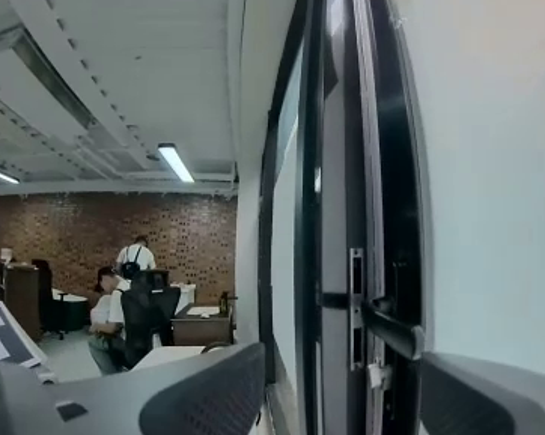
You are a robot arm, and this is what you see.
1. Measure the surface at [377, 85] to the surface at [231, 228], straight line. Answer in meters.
5.02 metres
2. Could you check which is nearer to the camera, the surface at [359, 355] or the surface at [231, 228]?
the surface at [359, 355]
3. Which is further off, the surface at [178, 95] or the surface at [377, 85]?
the surface at [178, 95]
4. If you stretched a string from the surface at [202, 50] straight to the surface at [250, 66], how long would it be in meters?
0.49 metres
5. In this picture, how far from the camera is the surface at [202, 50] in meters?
1.70 metres
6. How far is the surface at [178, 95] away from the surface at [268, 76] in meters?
1.19 metres
